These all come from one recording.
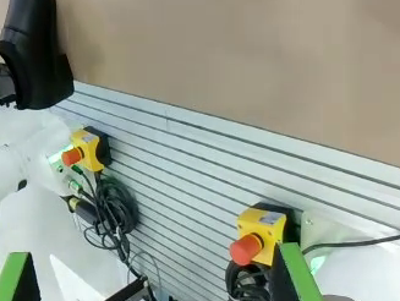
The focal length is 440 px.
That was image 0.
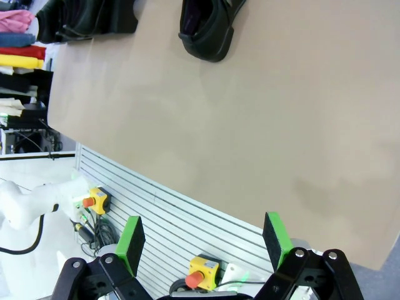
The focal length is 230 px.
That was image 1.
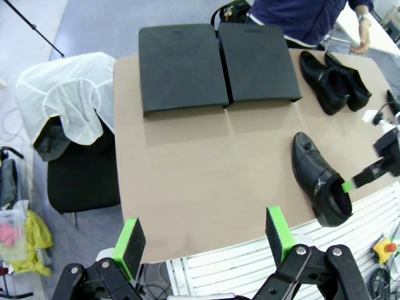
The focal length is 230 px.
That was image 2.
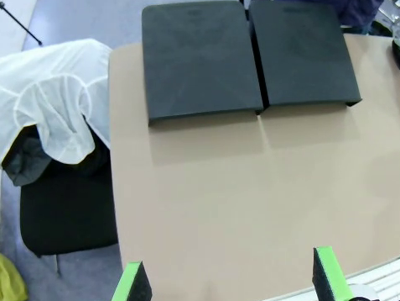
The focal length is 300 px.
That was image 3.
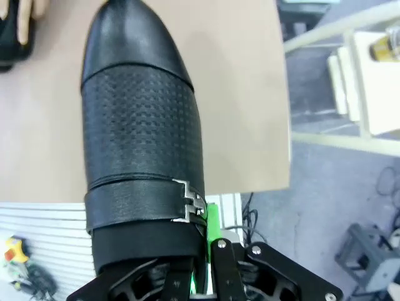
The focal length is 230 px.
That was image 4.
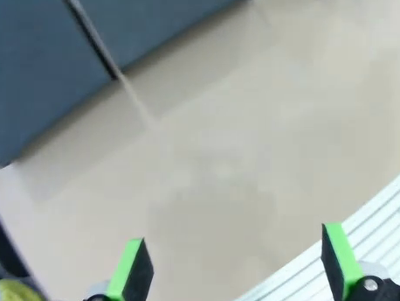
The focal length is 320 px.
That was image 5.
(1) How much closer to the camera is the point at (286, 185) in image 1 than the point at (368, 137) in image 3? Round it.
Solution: 0.26 metres.
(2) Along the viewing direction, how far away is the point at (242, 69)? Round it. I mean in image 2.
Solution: 0.58 metres.
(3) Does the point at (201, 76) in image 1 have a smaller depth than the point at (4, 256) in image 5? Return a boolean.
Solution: True
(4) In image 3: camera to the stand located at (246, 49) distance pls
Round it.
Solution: 0.58 metres.
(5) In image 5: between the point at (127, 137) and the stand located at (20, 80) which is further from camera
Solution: The point at (127, 137).
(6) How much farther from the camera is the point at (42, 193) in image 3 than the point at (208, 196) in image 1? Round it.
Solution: 0.62 metres.
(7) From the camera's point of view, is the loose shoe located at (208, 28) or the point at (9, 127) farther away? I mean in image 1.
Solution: The point at (9, 127).
